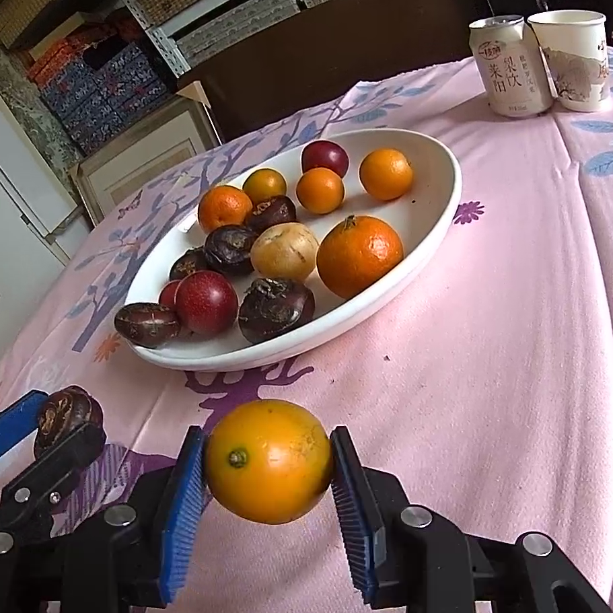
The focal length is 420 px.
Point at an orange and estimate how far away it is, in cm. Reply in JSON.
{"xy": [268, 465], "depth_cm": 10.1}
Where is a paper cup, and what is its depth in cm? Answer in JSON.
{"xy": [571, 70], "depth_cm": 21.8}
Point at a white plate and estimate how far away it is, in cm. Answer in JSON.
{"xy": [422, 216], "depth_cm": 24.3}
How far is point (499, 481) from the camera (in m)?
0.127
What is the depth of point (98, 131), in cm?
138.3
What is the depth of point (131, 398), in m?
0.280
